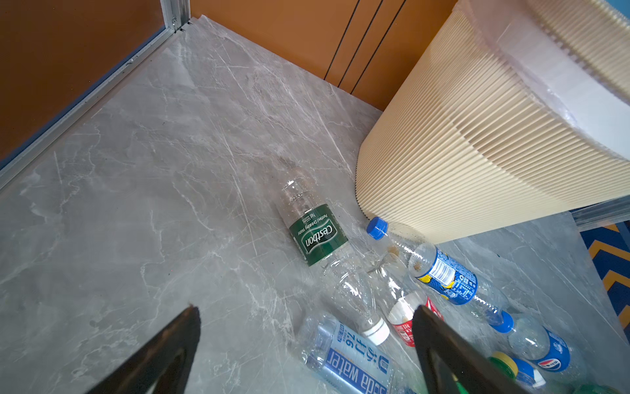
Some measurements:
Q1. To reach the blue-capped bottle at 464,288, does the blue-labelled bottle at 340,355 need to go left or right, judging by the image?
a. left
b. right
A1. b

Q2. Is the gripper located left or right of the cream slatted bin at 473,162 in the camera view?
a. left
b. right
A2. a

Q3. For moving the green label to the cream slatted bin at 473,162, state the direction in the image: up or down.
a. up
b. down
A3. a

Q4. The cream slatted bin at 473,162: which way does the green label have to move to get there, right or left?
a. right
b. left
A4. a

Q5. Toward the green label, does the blue-labelled bottle at 340,355 need to move up or down in the image?
a. up
b. down
A5. a

Q6. Would the gripper's fingertips stop short of the green label on a forward move of 8 cm?
a. Yes
b. No
A6. a

